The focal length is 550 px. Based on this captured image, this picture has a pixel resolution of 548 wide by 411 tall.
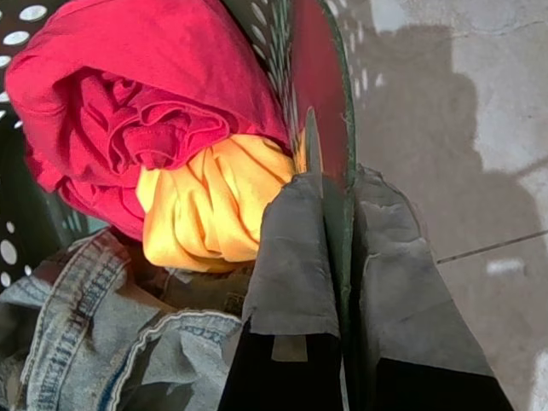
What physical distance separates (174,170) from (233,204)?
4.1cm

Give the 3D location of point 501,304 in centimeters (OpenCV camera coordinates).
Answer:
(23.0, 10.0, 54.6)

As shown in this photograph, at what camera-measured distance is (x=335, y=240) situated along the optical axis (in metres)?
0.10

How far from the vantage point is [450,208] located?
548 millimetres

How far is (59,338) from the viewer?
25.3cm

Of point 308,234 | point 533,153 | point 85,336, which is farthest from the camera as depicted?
point 533,153

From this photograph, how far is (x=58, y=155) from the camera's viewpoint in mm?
294

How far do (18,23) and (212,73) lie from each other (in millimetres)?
92

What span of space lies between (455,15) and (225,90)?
1.203 ft

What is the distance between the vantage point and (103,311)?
261mm

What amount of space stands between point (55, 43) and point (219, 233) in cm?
11.7

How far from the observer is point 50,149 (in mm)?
292

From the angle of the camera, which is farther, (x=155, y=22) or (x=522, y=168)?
(x=522, y=168)

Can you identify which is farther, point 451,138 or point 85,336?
point 451,138

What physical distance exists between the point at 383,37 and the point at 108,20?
0.36 meters

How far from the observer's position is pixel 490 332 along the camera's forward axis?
54.8 centimetres

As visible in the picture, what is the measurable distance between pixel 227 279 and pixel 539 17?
0.44 metres

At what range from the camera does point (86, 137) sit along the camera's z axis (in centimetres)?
29.9

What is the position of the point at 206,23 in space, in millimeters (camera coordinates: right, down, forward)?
(-32, -87, 262)

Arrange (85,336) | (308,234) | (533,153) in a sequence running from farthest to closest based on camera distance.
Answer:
(533,153) > (85,336) > (308,234)

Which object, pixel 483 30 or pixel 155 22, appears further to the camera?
pixel 483 30

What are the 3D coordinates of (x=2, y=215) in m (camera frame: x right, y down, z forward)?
(-0.156, 0.005, 0.316)

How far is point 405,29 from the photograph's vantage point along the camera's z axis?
548 mm
